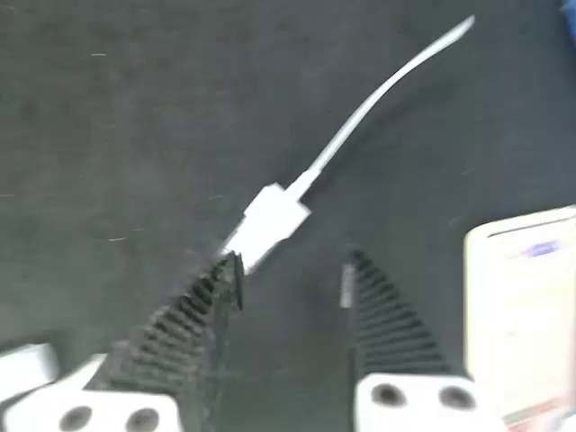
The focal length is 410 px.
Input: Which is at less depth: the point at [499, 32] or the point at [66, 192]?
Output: The point at [66, 192].
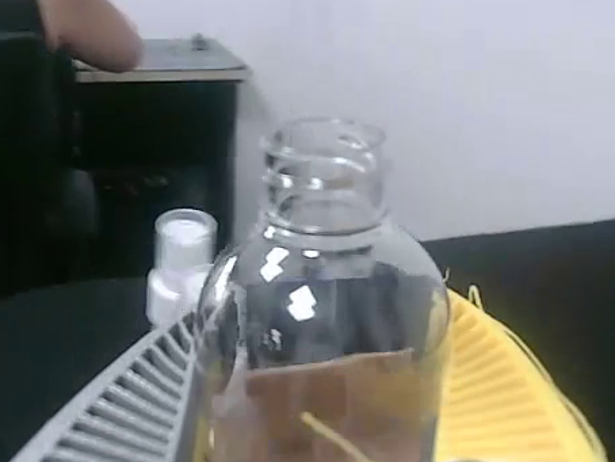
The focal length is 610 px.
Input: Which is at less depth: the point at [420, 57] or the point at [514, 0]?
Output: The point at [514, 0].
